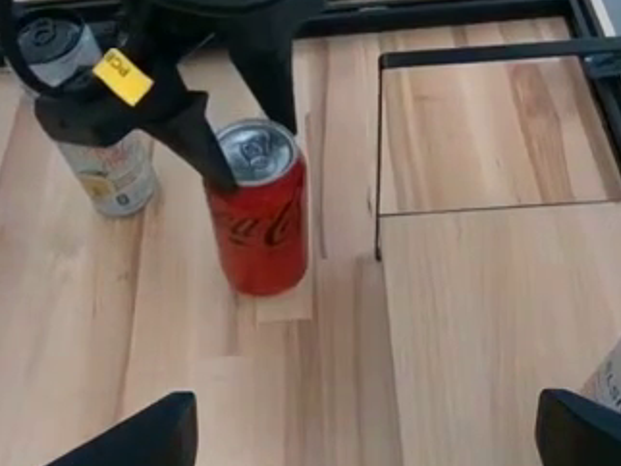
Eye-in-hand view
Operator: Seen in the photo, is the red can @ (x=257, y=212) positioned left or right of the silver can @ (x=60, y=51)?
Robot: Right
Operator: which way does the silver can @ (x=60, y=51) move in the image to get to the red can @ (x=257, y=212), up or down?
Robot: Down
